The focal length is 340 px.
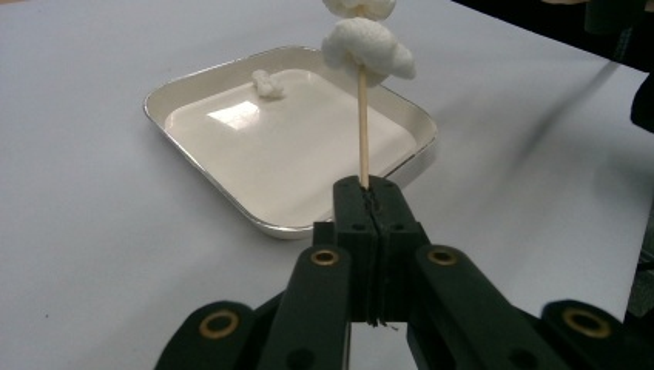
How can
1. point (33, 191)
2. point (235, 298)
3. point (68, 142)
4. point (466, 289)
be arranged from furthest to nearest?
point (68, 142) > point (33, 191) > point (235, 298) > point (466, 289)

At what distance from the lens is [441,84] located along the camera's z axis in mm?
310

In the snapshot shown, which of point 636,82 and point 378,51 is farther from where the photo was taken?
point 636,82

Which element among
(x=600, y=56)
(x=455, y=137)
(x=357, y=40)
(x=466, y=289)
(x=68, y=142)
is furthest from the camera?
(x=600, y=56)

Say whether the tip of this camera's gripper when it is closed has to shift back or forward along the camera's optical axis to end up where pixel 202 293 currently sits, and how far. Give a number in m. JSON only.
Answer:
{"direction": "forward", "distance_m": 0.034}

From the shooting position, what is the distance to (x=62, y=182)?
0.178m

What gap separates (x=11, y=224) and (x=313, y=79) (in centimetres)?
21.3

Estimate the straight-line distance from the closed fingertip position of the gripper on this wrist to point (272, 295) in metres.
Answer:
0.066

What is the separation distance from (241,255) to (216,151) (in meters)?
0.075

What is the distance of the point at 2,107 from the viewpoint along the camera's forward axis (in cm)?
21.2

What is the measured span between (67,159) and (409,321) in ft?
0.678

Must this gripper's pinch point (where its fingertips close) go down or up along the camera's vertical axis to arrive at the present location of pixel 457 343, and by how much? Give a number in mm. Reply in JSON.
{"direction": "down", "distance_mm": 18}

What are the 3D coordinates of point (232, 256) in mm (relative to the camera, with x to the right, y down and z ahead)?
(-46, 34, 162)

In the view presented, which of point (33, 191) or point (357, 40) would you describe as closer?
point (357, 40)

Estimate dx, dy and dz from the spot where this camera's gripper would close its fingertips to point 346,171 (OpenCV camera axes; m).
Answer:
(0.002, -0.016, 0.096)

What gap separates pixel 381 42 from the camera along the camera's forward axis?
4.84 inches

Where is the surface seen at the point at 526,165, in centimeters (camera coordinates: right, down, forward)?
(14.4, -1.4, 24.1)

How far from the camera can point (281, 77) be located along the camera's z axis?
0.274 metres

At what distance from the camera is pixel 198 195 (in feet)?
0.604

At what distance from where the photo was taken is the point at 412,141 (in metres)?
0.239

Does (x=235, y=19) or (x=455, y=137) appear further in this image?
(x=235, y=19)

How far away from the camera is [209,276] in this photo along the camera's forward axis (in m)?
0.153

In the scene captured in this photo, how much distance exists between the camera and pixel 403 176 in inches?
8.49

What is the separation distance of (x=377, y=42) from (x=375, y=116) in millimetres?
133

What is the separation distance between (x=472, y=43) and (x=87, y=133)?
1.279ft

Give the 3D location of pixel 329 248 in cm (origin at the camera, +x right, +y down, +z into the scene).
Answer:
(0.0, 1.4, 7.6)

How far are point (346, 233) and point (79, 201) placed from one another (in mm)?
161
